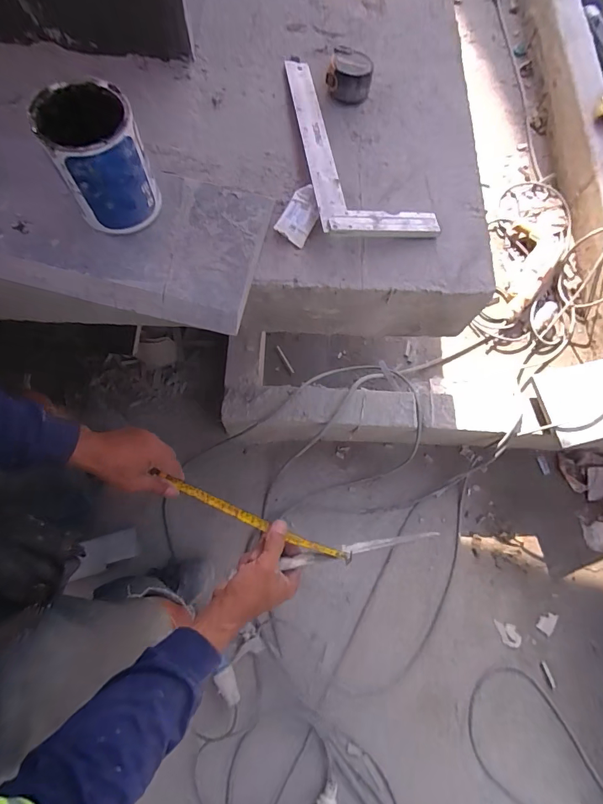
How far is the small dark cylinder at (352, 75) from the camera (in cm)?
62.6
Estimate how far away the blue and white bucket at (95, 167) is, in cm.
47.1
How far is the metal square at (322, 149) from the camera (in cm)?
60.0
